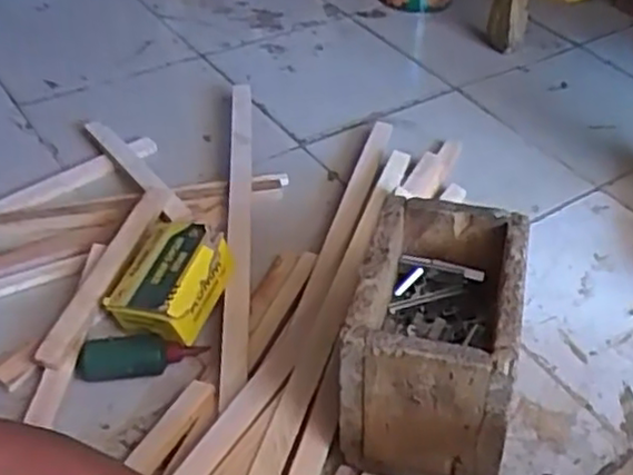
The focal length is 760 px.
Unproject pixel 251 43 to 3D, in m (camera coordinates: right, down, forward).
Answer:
(-0.104, -0.312, 1.226)

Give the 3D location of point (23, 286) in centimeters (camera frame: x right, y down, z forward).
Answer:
(-31.2, 5.2, 83.3)

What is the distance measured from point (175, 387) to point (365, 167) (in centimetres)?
41.2

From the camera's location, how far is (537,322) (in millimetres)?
832

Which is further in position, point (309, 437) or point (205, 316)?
point (205, 316)

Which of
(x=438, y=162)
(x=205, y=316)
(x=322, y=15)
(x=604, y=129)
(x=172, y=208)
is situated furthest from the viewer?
(x=322, y=15)

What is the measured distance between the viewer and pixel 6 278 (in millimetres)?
837

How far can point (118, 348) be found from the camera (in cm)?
76.2

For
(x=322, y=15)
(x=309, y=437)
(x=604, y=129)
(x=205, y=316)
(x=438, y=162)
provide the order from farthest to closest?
(x=322, y=15) > (x=604, y=129) > (x=438, y=162) > (x=205, y=316) > (x=309, y=437)

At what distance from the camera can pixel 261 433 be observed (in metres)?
0.66

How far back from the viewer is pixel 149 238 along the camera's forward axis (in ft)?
2.75

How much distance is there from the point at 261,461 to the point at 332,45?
0.79 m

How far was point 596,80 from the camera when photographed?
1217 mm

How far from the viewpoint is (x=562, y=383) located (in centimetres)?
78.2

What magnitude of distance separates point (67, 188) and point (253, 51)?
0.40 m

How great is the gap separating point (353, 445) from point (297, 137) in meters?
0.52

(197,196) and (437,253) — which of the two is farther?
(197,196)

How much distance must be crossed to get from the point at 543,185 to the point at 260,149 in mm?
388

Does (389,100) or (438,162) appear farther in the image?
(389,100)

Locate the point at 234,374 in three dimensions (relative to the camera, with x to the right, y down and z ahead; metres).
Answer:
(-0.079, 0.131, 0.738)

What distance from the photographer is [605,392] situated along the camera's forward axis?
773 millimetres

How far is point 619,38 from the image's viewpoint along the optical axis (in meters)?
1.32

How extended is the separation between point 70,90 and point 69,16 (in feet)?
0.70
